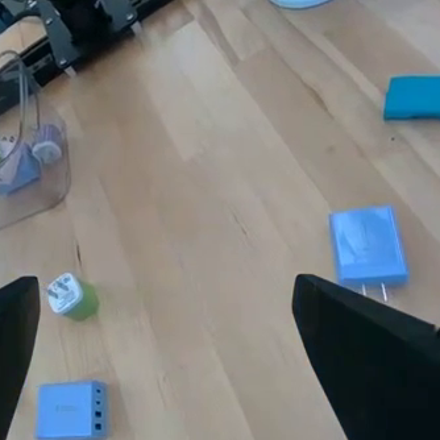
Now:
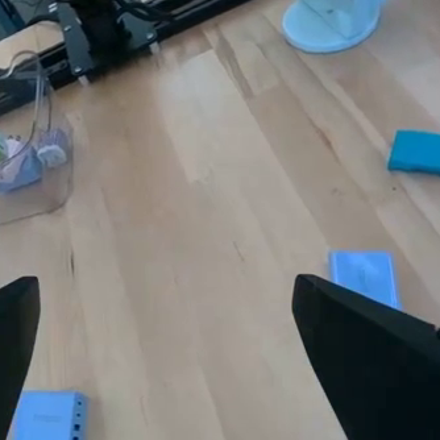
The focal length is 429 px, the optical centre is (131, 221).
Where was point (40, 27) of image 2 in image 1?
[23, 23]
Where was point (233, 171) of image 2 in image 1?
[227, 143]
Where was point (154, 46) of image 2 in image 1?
[136, 26]
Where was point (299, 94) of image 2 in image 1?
[286, 54]
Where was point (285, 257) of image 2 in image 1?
[286, 225]
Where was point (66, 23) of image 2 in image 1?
[47, 16]
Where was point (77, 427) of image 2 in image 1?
[98, 414]
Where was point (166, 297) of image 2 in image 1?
[172, 277]
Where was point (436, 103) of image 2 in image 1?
[430, 43]
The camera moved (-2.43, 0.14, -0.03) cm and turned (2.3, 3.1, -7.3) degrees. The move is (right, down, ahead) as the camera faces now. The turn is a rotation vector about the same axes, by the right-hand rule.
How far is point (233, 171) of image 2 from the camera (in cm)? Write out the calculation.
Match in image 1: (227, 143)
Lens distortion: small
With the camera's turn undone = (227, 143) rotated by (-2.3, -3.1, 7.3) degrees = (210, 173)
Parallax in x = 210 - 233 = -23 px
Pixels from centre = 210 - 131 = 79 px
Depth = (focal length · move right - pixels from centre · move ahead) / parallax = (429 · (-2.43) - 79 · (-0.03)) / (-23) = (-1042.47 - (-2.37)) / (-23) = -1040.1 / (-23) = 45.2 cm
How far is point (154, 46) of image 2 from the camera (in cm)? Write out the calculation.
Match in image 1: (136, 26)
Lens distortion: small
With the camera's turn undone = (136, 26) rotated by (-2.3, -3.1, 7.3) degrees = (136, 47)
Parallax in x = 136 - 154 = -18 px
Pixels from centre = 136 - 131 = 5 px
Depth = (focal length · move right - pixels from centre · move ahead) / parallax = (429 · (-2.43) - 5 · (-0.03)) / (-18) = (-1042.47 - (-0.15)) / (-18) = -1042.32 / (-18) = 57.9 cm
